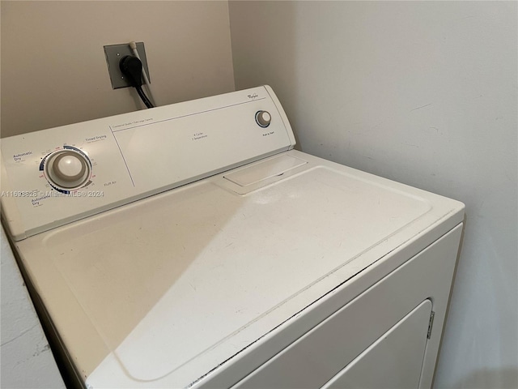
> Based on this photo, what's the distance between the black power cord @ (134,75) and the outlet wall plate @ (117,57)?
0.06 meters.
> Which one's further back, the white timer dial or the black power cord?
The black power cord.
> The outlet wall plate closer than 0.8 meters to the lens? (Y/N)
N.
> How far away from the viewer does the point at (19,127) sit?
1.30 meters.
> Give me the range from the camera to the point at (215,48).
1.56 meters.
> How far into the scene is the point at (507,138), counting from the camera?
1.10 meters.
